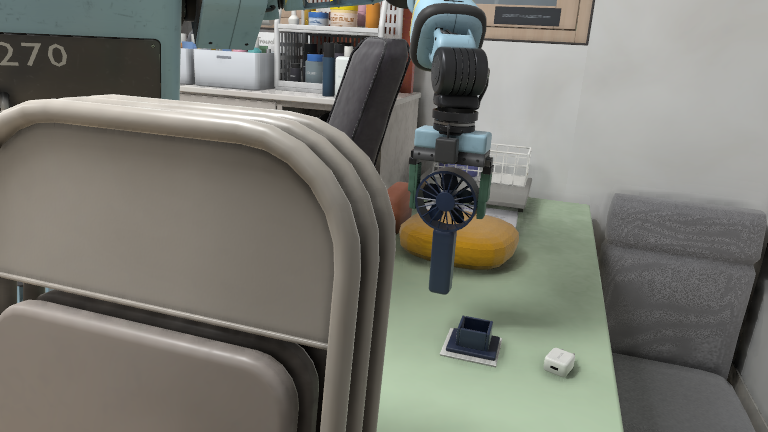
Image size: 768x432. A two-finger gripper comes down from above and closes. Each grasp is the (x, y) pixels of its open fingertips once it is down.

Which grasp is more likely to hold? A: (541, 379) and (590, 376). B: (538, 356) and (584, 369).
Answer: B

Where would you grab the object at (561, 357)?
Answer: [[541, 360], [577, 373]]

